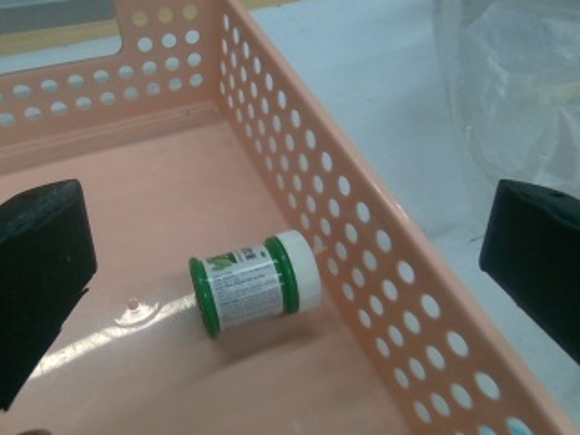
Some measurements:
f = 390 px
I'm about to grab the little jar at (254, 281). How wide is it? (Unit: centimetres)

Just about 3 centimetres.

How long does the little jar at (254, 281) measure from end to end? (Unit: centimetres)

Estimated 6 centimetres.

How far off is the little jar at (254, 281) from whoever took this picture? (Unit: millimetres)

Roughly 174 millimetres from the viewpoint.

